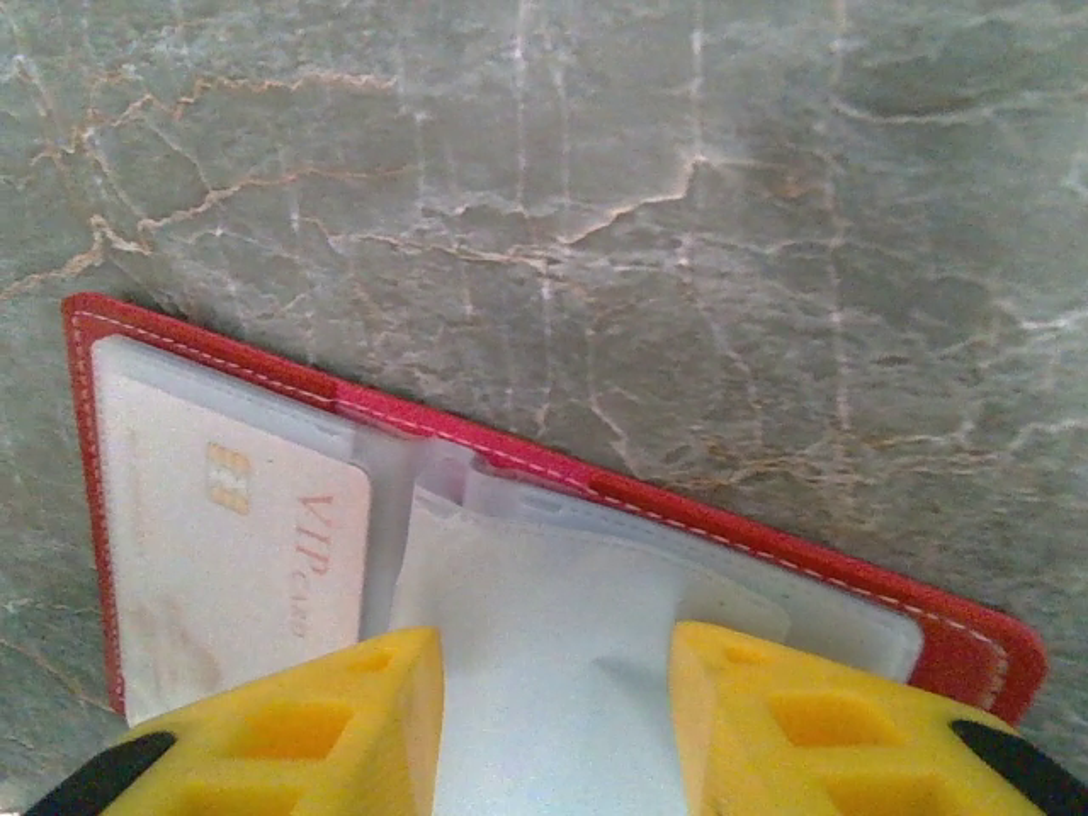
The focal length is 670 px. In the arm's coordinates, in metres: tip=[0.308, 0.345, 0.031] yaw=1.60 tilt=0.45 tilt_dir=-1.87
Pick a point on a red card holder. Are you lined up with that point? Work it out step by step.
Red card holder: pixel (980, 658)
Going straight down, the gripper lands at: (566, 634)
Offset right in the image ≈ 0.051 m
Offset up in the image ≈ 0.008 m, after correcting for the viewing angle (in raw pixels, the point is below the landing spot)
Image right, in the arm's axes = (cos(yaw), sin(yaw)) = (cos(1.60), sin(1.60)) = (-0.029, 1.000)
Image up, in the arm's axes = (-sin(yaw), cos(yaw)) = (-1.000, -0.029)
Move = offset right × image right + offset up × image up = 0.051 × (-0.029, 1.000) + 0.008 × (-1.000, -0.029) = (-0.009, 0.051) m
Goal = tip + move = (0.308, 0.345) + (-0.009, 0.051) = (0.299, 0.396) m
Distance to move = √((-0.009)² + 0.051²) = 0.052 m
Lined up (within 0.02 m)? 0.052 ≥ 0.02, so no
